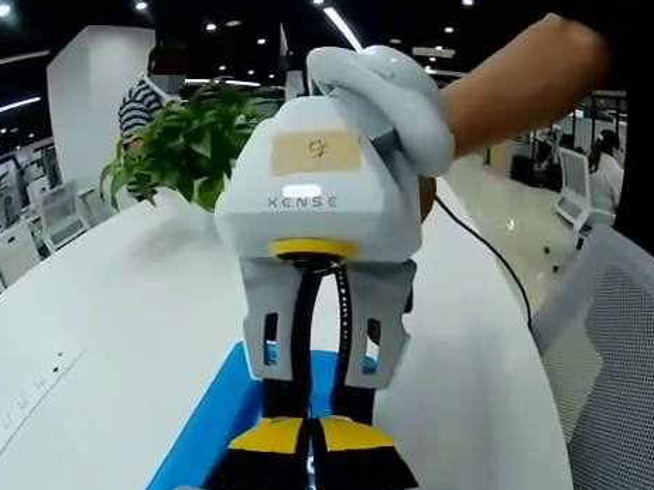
(1) I want to know how far the spot at (369, 124) is from the camera.
(A) 3.4 cm
(B) 8.6 cm
(C) 5.4 cm
(D) 13.7 cm
Solution: B
(2) Quick one: depth of the spot at (263, 124)?
(A) 13.6 cm
(B) 4.1 cm
(C) 6.1 cm
(D) 9.1 cm
Solution: D
(3) the depth at the spot at (168, 177)?
(A) 31.5 cm
(B) 12.8 cm
(C) 20.1 cm
(D) 49.3 cm
Solution: D
(4) quick check: the spot at (202, 472) or the spot at (447, 60) closer to cam?
(A) the spot at (447, 60)
(B) the spot at (202, 472)
Solution: B
(5) In this picture, how far from the camera is the spot at (194, 333)?
(A) 16.2 cm
(B) 3.9 cm
(C) 7.9 cm
(D) 33.1 cm
Solution: D
(6) Could you check if the spot at (445, 74) is closer to the camera than 1000 cm?
(A) No
(B) Yes
Solution: B
